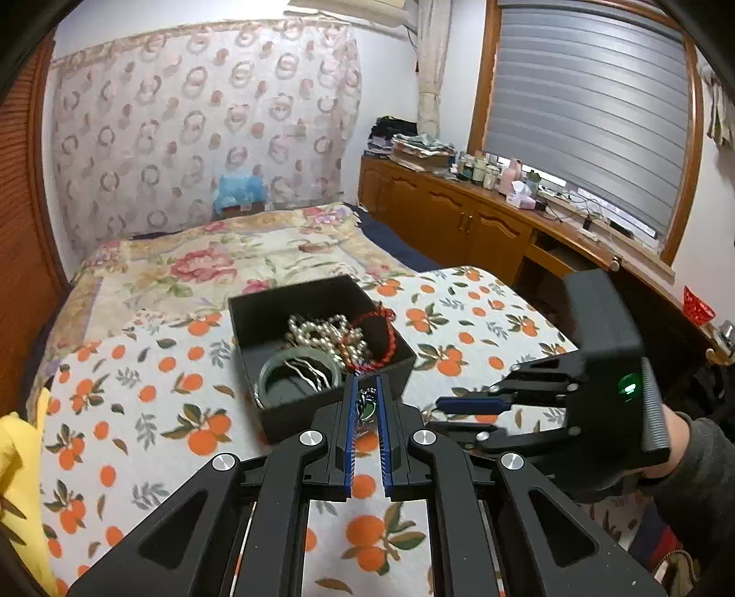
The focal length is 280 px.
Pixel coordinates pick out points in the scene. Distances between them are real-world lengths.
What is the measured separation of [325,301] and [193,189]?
1890mm

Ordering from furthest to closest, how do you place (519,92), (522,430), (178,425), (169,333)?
(519,92)
(169,333)
(522,430)
(178,425)

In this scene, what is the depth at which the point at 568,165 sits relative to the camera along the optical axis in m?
1.180

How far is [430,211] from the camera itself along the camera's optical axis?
163.4 centimetres

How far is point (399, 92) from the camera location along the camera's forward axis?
5.912 feet

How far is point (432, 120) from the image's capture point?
5.675 feet

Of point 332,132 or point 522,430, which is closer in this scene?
point 522,430

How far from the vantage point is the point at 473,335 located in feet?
1.095

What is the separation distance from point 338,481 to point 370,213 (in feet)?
7.549

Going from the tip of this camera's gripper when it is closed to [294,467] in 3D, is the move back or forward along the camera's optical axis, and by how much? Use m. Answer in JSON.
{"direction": "back", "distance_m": 0.064}

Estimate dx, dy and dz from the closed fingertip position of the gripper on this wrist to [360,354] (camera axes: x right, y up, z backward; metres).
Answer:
(-0.006, -0.004, -0.133)

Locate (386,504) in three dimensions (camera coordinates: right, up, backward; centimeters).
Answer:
(1.4, -14.1, -17.2)

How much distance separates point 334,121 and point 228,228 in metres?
1.243

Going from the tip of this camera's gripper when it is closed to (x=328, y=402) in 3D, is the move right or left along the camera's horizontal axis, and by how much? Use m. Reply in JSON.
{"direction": "left", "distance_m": 0.027}

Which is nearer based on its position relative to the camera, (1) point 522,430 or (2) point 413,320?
(1) point 522,430

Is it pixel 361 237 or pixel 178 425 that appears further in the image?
pixel 361 237

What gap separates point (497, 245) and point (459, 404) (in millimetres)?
1316

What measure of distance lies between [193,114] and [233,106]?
10.99 inches

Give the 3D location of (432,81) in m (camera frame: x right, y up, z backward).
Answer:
(0.494, 1.739, -1.548)

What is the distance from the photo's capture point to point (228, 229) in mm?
1157

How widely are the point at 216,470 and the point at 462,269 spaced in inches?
18.43

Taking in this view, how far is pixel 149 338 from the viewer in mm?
251

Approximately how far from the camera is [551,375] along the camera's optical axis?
18.0cm

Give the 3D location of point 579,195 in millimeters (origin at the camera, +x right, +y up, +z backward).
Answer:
(1232, 678, -1191)

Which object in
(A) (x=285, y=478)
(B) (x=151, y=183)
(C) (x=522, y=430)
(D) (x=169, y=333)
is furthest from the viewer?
(B) (x=151, y=183)

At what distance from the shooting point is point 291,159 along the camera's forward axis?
1.789 metres

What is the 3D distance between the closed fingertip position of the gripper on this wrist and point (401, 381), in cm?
10.5
